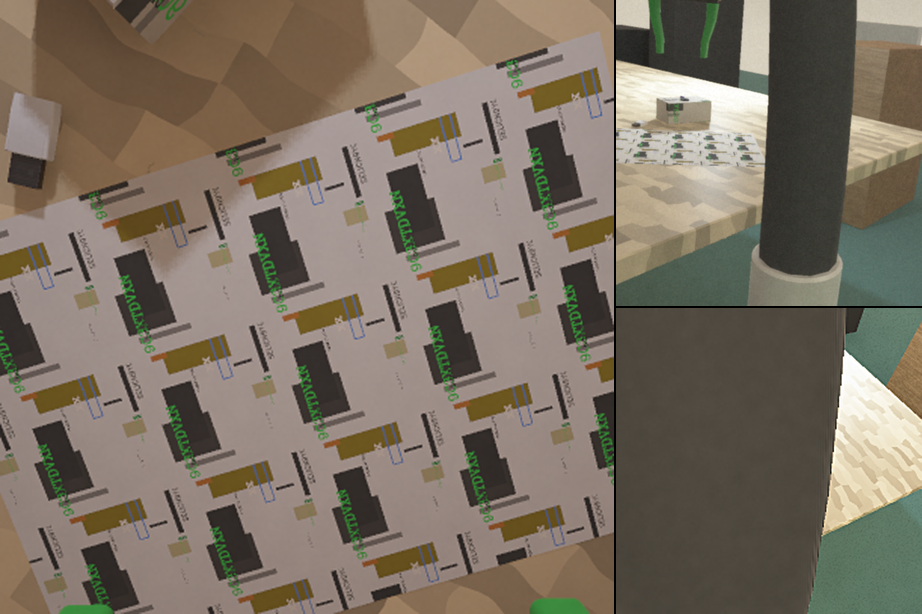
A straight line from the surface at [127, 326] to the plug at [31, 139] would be 0.082 m long.
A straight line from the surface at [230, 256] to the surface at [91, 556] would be 0.149 m long.
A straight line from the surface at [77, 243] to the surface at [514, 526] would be 0.226 m long.
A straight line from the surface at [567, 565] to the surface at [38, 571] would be 0.239 m long.
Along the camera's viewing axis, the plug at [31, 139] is 0.237 m out.
